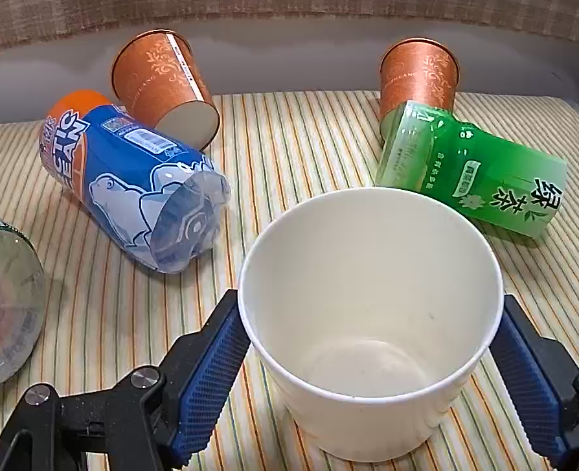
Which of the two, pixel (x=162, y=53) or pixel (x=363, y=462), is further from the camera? Pixel (x=162, y=53).
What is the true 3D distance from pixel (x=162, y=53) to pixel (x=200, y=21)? About 3.4 in.
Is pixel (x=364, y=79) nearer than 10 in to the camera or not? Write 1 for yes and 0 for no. 0
